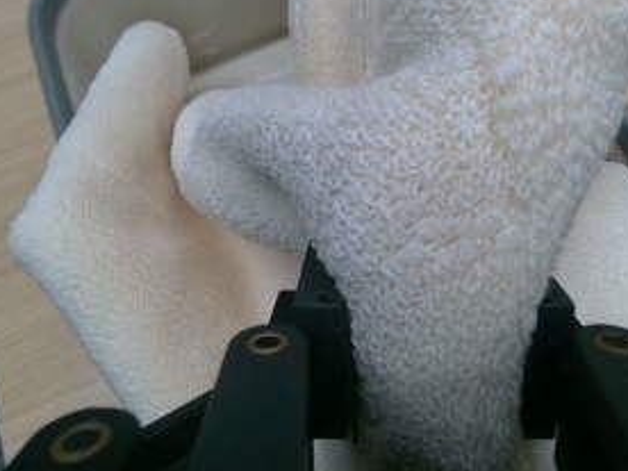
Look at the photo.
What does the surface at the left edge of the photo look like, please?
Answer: Light wood grain
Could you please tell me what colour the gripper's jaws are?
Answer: Black
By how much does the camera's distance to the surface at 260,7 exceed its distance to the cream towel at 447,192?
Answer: That's about 0.196m.
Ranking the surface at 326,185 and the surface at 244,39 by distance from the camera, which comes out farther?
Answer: That's the surface at 244,39.
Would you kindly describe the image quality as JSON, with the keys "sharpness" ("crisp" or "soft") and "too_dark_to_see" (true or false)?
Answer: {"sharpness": "soft", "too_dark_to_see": false}
